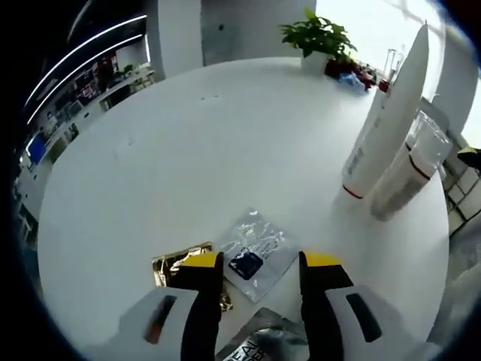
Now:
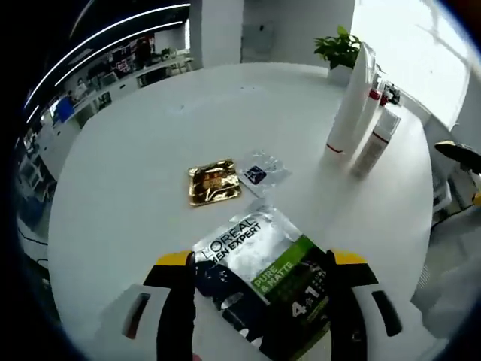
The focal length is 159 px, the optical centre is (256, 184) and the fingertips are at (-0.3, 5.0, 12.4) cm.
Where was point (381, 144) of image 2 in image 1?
[421, 180]
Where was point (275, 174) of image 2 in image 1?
[276, 259]
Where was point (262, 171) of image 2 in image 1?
[256, 257]
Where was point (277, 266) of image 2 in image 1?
out of view
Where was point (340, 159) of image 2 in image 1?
[361, 200]
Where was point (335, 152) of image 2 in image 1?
[355, 197]
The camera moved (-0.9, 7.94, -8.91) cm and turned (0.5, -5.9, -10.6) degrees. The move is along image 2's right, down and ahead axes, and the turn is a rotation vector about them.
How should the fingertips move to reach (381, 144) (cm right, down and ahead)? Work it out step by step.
Match in image 1: (421, 180)
Lens distortion: too large to triangulate
Depth ~ 15.6 cm
Right of the camera ~ 16.5 cm
Down from the camera ~ -5.4 cm
Offset = (right, down, depth) - fingertips = (16.5, -5.4, 15.6) - (-0.3, 5.0, 12.4) = (16.8, -10.4, 3.2) cm
Would closing now pinch that exact spot? no
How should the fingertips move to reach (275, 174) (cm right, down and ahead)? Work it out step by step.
Match in image 1: (276, 259)
Lens distortion: small
Corrected for the turn = (276, 259) rotated by (-0.5, 5.9, 10.6) degrees = (278, 266)
Shift in y = 266 - 174 = 92 px
Pixels from centre = 266 - 184 = 82 px
Depth = (focal length * move down - pixels from centre * move ahead) / shift = (159 * 7.94 - 82 * (-8.91)) / 92 = (1262.46 - (-730.62)) / 92 = 1993.08 / 92 = 21.7 cm
Right of the camera = (x - centre x) * depth / focal length = (275 - 256) * 21.7 / 159 = 2.6 cm
Down from the camera = (y - centre y) * depth / focal length = (174 - 184) * 21.7 / 159 = -1.4 cm
Offset = (right, down, depth) - fingertips = (2.6, -1.4, 21.7) - (-0.3, 5.0, 12.4) = (2.9, -6.4, 9.3) cm
Would closing now pinch that exact spot? no
